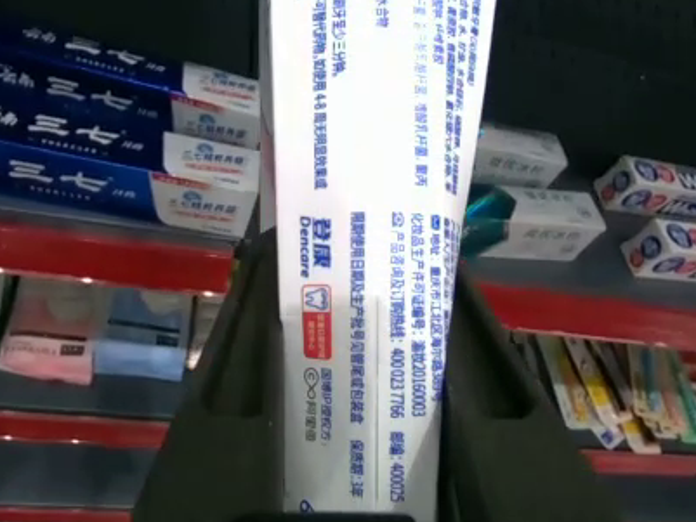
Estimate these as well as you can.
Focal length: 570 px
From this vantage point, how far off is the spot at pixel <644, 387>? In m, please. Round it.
I'd say 0.99 m.

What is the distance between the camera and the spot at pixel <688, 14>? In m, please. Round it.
Approximately 0.65 m.

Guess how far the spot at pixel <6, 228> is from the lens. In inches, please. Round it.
I'd say 14 in.

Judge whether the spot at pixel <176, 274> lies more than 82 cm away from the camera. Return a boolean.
false

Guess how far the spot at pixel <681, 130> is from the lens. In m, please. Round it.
Roughly 0.76 m from the viewpoint.

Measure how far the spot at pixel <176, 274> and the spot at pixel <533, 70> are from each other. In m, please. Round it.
Best guess: 0.50 m.

